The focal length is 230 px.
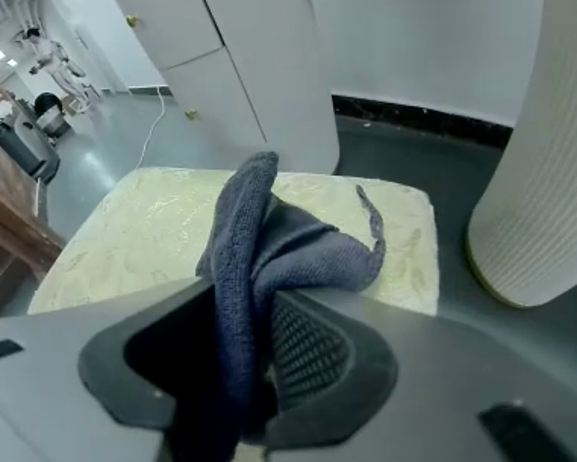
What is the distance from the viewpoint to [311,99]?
44.6 centimetres

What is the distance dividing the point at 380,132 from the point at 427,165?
8.09 inches

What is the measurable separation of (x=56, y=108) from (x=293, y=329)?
12.970 feet

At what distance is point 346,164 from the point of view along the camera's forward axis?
2.396ft

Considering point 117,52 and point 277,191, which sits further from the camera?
point 117,52

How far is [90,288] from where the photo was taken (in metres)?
0.153

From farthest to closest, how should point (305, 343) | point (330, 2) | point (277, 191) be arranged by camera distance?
point (330, 2) → point (277, 191) → point (305, 343)

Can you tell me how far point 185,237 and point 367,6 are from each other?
71.9 cm

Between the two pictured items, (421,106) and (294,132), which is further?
(421,106)

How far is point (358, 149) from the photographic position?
745 mm

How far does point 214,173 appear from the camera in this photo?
201mm

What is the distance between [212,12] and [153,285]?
0.377 meters

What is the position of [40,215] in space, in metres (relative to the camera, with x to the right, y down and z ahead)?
(-1.473, 0.013, 0.904)

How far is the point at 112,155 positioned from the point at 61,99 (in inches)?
108.63

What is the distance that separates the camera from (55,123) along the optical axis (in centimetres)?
185.3

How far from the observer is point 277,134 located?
1.530 feet

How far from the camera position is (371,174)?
2.267 feet

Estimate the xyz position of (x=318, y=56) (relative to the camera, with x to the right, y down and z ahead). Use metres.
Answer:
(0.084, -0.371, 0.412)

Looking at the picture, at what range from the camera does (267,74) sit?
1.149ft

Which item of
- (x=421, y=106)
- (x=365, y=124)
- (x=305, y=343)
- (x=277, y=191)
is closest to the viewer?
(x=305, y=343)

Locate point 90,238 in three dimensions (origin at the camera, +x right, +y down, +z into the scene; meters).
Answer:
(-0.202, 0.020, 0.187)

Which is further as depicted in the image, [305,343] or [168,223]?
[168,223]

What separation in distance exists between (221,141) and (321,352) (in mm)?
490
